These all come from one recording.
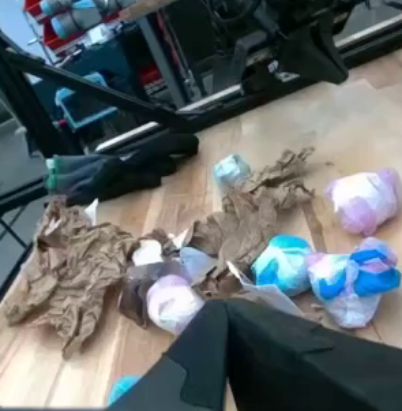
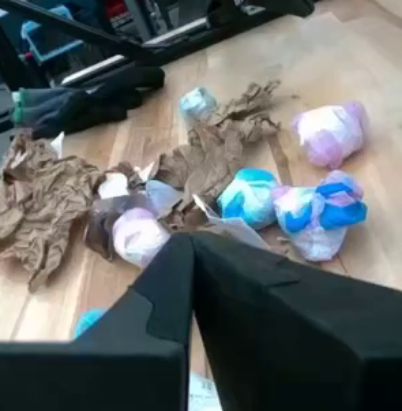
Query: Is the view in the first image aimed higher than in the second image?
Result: yes
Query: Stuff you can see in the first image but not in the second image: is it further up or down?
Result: up
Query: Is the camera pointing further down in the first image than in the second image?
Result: no
